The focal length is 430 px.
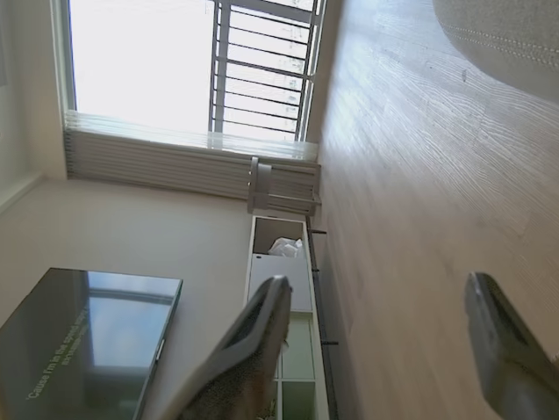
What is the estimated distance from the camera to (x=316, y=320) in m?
1.960

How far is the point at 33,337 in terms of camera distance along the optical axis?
2134 mm

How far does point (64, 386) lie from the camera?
1.907 metres

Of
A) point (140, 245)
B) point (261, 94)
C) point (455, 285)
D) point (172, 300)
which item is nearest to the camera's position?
point (455, 285)

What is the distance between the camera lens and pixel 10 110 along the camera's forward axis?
11.480 feet

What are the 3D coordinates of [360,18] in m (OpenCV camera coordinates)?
(0.448, -1.064, 2.384)

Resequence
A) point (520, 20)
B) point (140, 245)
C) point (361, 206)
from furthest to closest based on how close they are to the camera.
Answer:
point (140, 245)
point (361, 206)
point (520, 20)

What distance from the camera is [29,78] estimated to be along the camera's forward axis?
3462mm

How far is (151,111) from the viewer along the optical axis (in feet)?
12.220

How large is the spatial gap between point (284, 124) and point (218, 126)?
0.530 meters

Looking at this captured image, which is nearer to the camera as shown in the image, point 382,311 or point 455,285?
point 455,285

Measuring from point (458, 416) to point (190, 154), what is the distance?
2918 millimetres

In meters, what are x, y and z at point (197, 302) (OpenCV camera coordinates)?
(-0.428, 0.508, 2.506)

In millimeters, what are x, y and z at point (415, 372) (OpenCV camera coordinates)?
(378, 457, 1162)

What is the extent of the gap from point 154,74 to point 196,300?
1.945 metres

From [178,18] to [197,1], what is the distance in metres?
0.194

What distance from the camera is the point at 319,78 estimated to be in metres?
3.407

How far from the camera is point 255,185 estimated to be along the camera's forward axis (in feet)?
10.627

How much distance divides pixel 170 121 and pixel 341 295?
2.251m

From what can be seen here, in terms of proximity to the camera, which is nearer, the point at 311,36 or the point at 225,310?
the point at 225,310

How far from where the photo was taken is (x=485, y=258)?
2.760 feet

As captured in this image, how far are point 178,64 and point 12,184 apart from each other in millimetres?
1466
